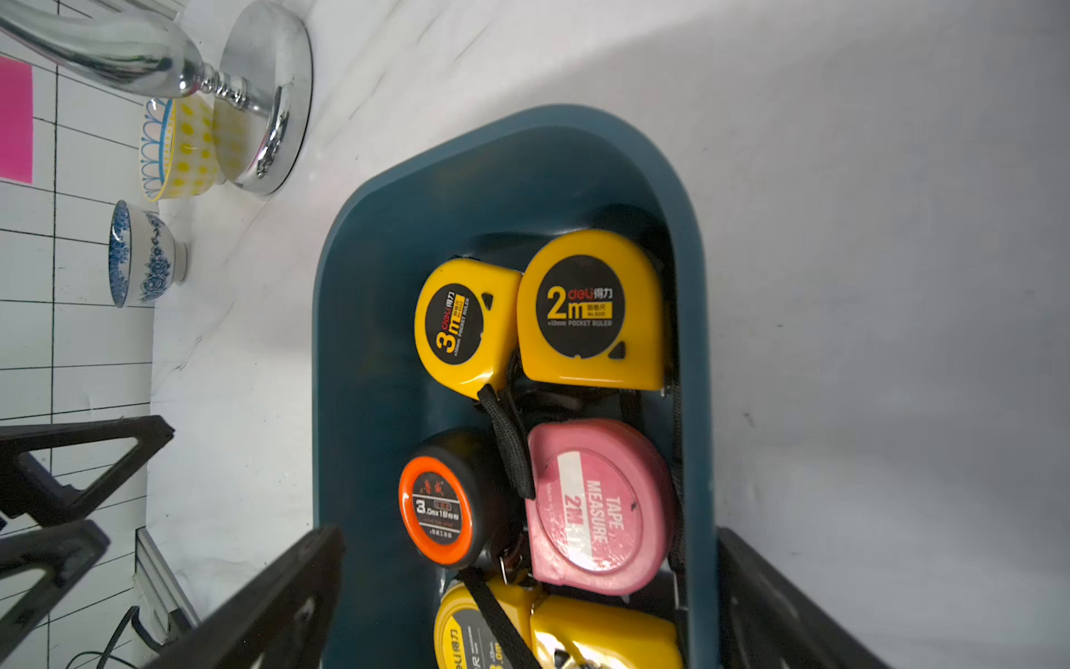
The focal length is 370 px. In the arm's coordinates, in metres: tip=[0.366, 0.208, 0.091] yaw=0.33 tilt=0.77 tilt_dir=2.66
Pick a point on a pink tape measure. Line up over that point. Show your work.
Pink tape measure: pixel (602, 508)
Spot straight below the gripper: (590, 497)
Offset right in the picture ≈ 0.004 m
Offset up in the picture ≈ -0.003 m
Picture right, in the arm's axes = (cos(yaw), sin(yaw)) = (cos(0.33), sin(0.33)) = (0.946, 0.324)
Picture up, in the arm's axes = (-sin(yaw), cos(yaw)) = (-0.324, 0.946)
Move = offset right × picture right + offset up × picture up = 0.004 × (0.946, 0.324) + (-0.003) × (-0.324, 0.946) = (0.005, -0.002) m
Goal = tip + move = (0.366, 0.208) + (0.005, -0.002) = (0.371, 0.206) m
Distance to move = √(0.005² + (-0.002)²) = 0.005 m
Already lined up (within 0.02 m)? 0.005 < 0.02, so yes
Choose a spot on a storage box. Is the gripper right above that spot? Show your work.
Storage box: pixel (360, 347)
Spot straight below the gripper: (590, 497)
Offset right in the picture ≈ -0.112 m
Offset up in the picture ≈ 0.049 m
Picture right, in the arm's axes = (cos(yaw), sin(yaw)) = (cos(0.33), sin(0.33)) = (0.946, 0.324)
Picture up, in the arm's axes = (-sin(yaw), cos(yaw)) = (-0.324, 0.946)
Move = offset right × picture right + offset up × picture up = -0.112 × (0.946, 0.324) + 0.049 × (-0.324, 0.946) = (-0.122, 0.010) m
Goal = tip + move = (0.366, 0.208) + (-0.122, 0.010) = (0.244, 0.218) m
Distance to move = √((-0.122)² + 0.010²) = 0.122 m
Lined up (within 0.02 m)? 0.122 ≥ 0.02, so no
